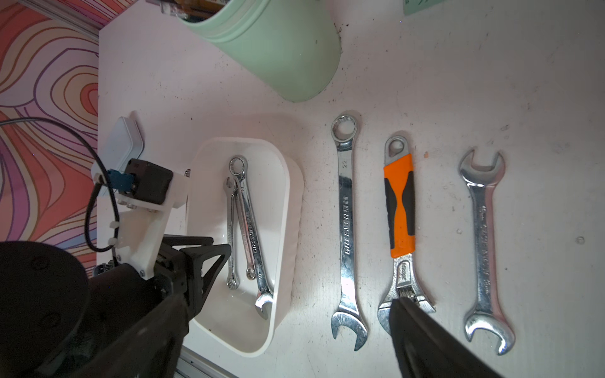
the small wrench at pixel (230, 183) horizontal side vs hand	left
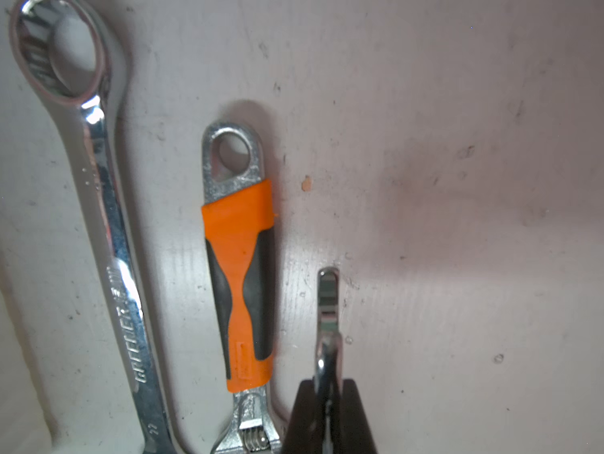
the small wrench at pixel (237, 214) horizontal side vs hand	left
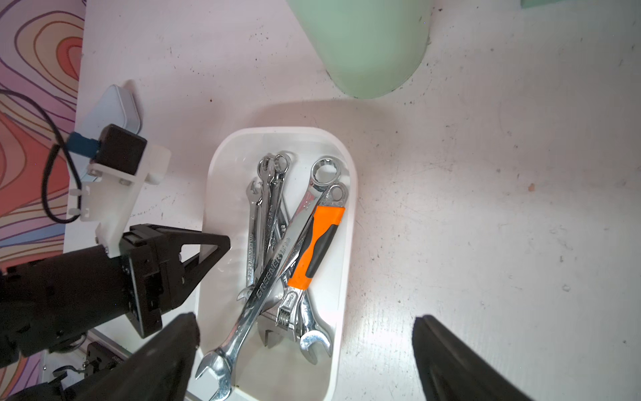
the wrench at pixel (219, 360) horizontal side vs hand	left
